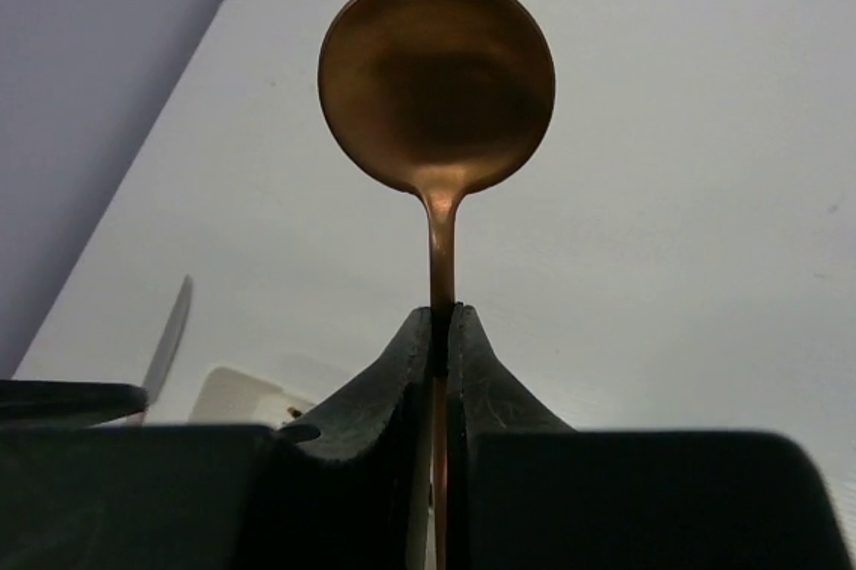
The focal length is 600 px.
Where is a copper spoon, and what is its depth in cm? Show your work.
Pixel: (438, 83)
Opposite edges: (372, 176), (554, 81)
Apparent size = sqrt((554 - 372)**2 + (176 - 81)**2) = 205 px
Physical size ~ 4.4 cm
Depth = focal length * physical size / apparent size = 600 * 4.4 / 205 = 12.9 cm
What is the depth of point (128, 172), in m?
0.618
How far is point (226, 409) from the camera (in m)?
0.427
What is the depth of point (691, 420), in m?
0.367
